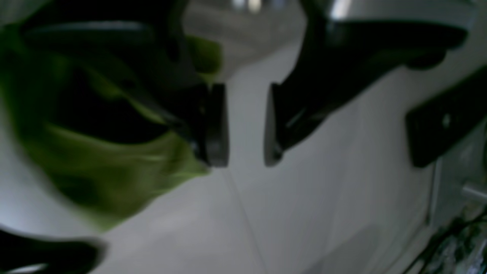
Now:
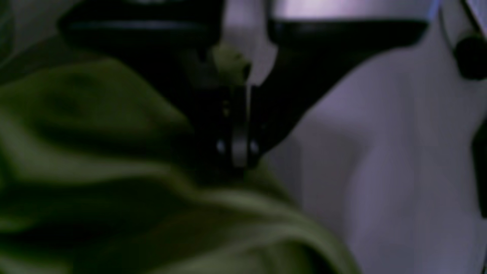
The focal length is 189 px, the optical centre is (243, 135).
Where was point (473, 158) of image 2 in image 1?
[408, 130]
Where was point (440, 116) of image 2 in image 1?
[378, 96]
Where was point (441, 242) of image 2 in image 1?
[364, 179]
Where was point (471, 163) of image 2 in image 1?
[406, 133]
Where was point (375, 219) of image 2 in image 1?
[313, 151]
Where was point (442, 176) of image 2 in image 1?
[371, 136]
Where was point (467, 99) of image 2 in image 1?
[412, 86]
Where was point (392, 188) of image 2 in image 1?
[329, 136]
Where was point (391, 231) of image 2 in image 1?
[323, 161]
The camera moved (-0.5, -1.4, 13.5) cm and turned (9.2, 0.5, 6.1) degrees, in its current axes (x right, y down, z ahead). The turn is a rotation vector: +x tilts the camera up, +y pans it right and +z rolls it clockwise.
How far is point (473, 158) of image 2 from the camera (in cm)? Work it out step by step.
In image 1: (408, 130)
Lens distortion: too large to triangulate
Depth ~ 29.6 cm
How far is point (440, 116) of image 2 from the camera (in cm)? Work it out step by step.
In image 1: (378, 96)
Lens distortion: too large to triangulate
Depth ~ 25.7 cm
